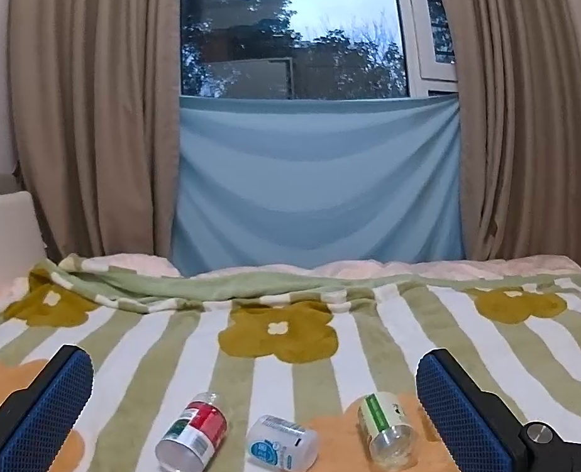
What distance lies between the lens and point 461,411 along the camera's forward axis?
81mm

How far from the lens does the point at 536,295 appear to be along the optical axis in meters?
0.796

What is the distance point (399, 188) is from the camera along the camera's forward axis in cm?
141.2

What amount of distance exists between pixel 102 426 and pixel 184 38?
52.10 inches

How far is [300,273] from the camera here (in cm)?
105.7

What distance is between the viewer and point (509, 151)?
116.6 cm

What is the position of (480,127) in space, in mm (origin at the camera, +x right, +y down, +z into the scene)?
(659, -372, 1196)

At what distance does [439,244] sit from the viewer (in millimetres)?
1437

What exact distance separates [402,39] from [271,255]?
990 millimetres

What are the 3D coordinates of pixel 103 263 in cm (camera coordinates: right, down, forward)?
(-46.9, 6.8, 89.8)

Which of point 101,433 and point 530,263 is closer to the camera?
point 101,433

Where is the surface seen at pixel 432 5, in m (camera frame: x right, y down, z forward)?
(0.588, -0.919, 1.286)

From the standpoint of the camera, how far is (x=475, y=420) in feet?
0.247

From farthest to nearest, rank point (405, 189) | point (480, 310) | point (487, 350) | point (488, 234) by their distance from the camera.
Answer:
point (405, 189)
point (488, 234)
point (480, 310)
point (487, 350)

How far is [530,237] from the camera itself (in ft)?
4.201

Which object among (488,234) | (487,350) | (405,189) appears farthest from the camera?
(405,189)

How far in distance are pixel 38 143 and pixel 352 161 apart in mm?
1096

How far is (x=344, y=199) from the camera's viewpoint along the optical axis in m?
1.389

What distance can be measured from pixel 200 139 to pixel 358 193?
1.940 ft

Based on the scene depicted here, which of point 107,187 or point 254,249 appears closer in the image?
point 107,187

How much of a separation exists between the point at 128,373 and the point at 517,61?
153.4 cm

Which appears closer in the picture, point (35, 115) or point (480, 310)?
point (480, 310)

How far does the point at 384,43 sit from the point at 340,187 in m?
0.606
